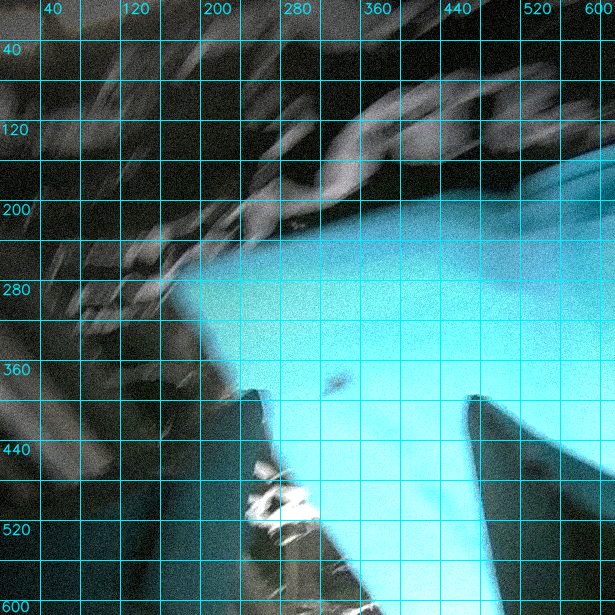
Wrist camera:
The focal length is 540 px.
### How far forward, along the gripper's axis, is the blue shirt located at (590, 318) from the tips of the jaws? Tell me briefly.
Estimated 62 millimetres.

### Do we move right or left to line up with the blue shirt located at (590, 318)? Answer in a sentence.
It's right for the blue shirt located at (590, 318).

